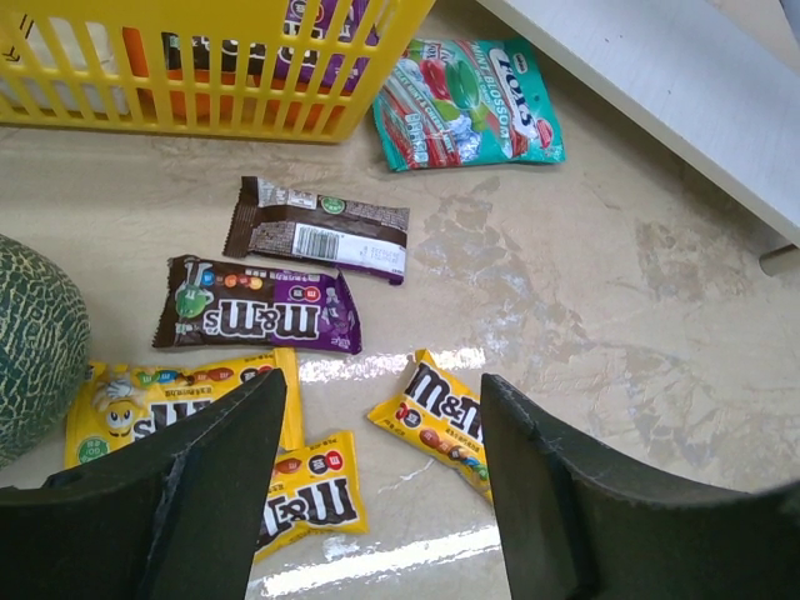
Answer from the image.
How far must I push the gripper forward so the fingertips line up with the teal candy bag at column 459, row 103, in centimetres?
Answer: About 30.9 cm.
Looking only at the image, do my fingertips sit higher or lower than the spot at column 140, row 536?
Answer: Higher.
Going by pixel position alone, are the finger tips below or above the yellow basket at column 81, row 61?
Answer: Below.
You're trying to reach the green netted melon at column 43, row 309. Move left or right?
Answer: Left.
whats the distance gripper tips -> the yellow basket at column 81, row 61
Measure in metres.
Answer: About 0.255 m.
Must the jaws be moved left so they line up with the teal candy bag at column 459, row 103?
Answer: No.
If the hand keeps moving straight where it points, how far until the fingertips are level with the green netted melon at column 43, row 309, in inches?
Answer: About 2.2 in.
